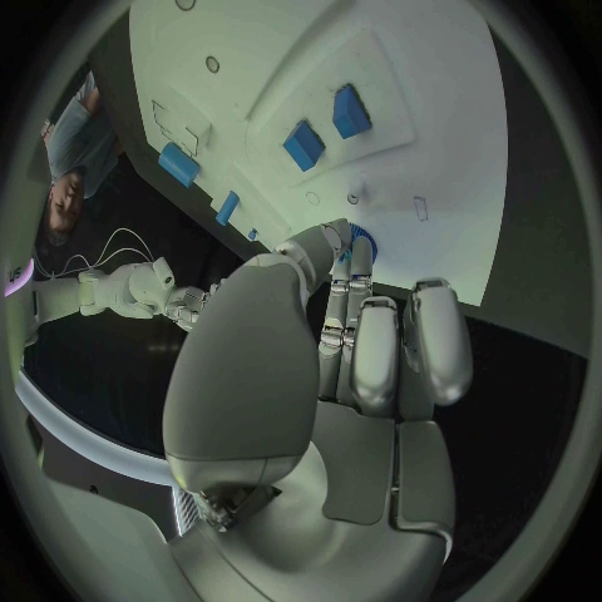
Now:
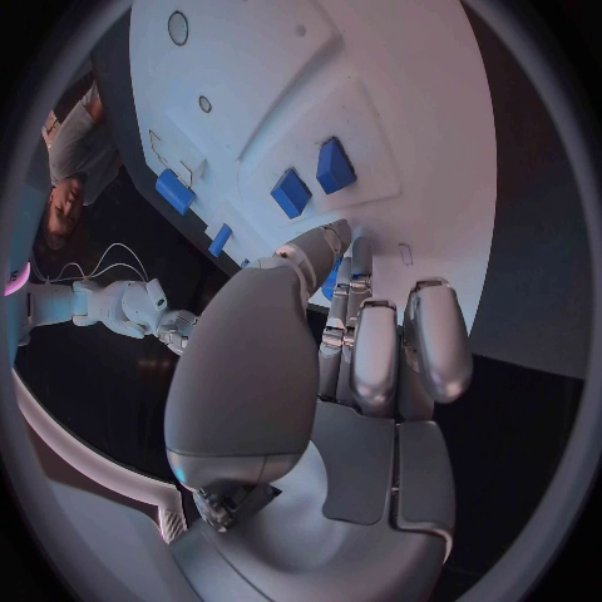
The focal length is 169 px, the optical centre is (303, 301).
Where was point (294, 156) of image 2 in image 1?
[306, 107]
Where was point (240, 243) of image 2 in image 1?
[247, 212]
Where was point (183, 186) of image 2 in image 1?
[188, 157]
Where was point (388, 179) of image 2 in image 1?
[403, 126]
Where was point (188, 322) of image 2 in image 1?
[197, 298]
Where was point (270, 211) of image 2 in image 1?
[280, 170]
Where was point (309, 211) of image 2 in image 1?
[322, 163]
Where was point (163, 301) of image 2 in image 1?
[171, 279]
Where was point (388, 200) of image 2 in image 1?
[403, 149]
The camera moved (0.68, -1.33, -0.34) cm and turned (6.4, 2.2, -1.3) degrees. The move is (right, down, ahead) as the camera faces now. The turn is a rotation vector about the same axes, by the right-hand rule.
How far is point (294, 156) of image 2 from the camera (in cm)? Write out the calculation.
Same point in image 1: (306, 107)
Lens distortion: too large to triangulate
Depth by eye ≈ 9.0 cm
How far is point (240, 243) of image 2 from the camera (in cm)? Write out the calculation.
Same point in image 1: (247, 212)
Lens distortion: too large to triangulate
Depth by eye ≈ 24.3 cm
